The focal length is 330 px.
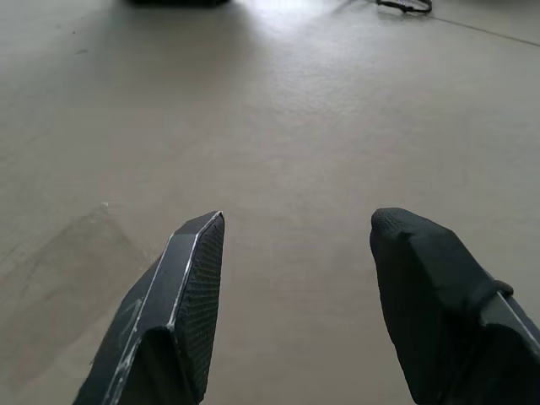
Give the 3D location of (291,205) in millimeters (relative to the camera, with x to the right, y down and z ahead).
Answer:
(13, 1, 169)

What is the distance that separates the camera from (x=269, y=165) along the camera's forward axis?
7.63 inches

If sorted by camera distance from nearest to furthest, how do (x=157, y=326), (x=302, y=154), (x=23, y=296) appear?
1. (x=157, y=326)
2. (x=23, y=296)
3. (x=302, y=154)

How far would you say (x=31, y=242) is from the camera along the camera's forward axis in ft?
0.50

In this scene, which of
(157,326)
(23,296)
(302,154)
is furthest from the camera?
(302,154)

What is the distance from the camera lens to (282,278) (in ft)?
0.44

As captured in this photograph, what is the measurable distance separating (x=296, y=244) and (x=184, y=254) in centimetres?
8.4

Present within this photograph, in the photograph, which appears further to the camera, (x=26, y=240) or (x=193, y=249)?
(x=26, y=240)

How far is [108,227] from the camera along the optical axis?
0.518 ft

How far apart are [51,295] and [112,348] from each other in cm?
10.2

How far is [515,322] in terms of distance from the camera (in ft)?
0.18

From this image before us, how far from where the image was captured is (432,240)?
0.07m

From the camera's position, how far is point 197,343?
0.223 feet

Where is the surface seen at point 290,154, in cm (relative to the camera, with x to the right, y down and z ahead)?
(1.4, -2.9, 20.0)

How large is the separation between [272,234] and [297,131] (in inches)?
3.37

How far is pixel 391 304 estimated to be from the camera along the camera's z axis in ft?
0.27

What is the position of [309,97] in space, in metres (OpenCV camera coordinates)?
(0.030, -0.075, 0.238)

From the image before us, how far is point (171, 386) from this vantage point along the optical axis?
6.3 cm

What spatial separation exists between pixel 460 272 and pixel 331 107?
184 mm

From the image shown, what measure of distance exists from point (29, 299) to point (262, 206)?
4.21 inches

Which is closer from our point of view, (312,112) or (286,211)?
(286,211)

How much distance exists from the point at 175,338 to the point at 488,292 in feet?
0.18

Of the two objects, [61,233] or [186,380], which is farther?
[61,233]
